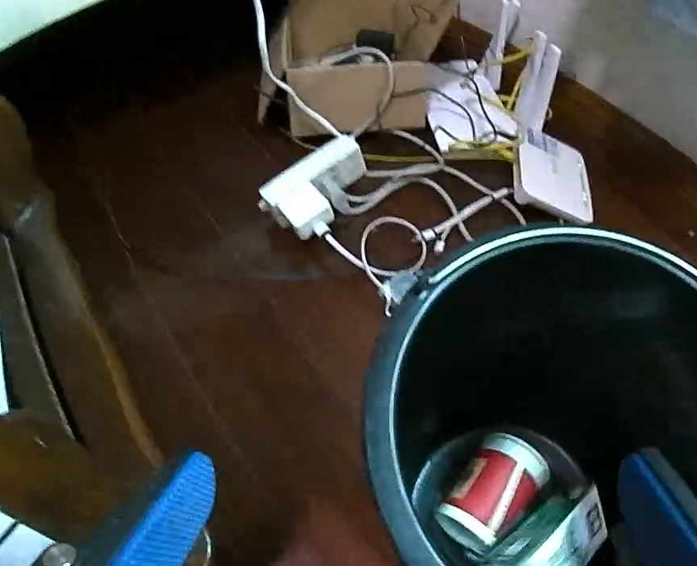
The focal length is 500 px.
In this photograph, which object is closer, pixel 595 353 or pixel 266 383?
pixel 595 353

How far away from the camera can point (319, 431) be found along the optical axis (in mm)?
450

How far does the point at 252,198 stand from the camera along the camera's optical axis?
636mm

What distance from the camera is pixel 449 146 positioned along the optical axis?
65.1 cm

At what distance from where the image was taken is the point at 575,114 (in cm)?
70.6

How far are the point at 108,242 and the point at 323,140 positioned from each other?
33.7 centimetres

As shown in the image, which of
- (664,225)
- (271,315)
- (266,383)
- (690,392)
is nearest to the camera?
(690,392)

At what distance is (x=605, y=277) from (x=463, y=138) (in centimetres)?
43.6

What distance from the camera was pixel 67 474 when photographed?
19.2cm

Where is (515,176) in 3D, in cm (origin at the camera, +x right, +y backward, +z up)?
(21.1, -59.5, 14.0)

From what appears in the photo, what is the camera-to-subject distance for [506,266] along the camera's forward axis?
0.881 ft

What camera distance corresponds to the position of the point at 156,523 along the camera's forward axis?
83 millimetres

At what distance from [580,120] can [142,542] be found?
2.661 feet

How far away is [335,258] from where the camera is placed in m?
0.571

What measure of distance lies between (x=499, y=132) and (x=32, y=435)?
659 mm

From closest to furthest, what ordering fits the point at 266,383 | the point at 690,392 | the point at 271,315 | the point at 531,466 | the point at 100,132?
the point at 690,392 < the point at 531,466 < the point at 266,383 < the point at 271,315 < the point at 100,132

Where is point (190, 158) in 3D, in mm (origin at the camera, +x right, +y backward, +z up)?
(-239, -695, 186)

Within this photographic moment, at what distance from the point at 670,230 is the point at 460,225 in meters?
0.321

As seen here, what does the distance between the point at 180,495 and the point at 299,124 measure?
2.077 ft

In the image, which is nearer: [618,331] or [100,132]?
[618,331]

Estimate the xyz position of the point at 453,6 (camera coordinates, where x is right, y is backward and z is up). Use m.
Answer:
(0.131, -0.585, 0.381)

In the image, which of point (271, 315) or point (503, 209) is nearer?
point (271, 315)

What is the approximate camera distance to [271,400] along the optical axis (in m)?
0.470
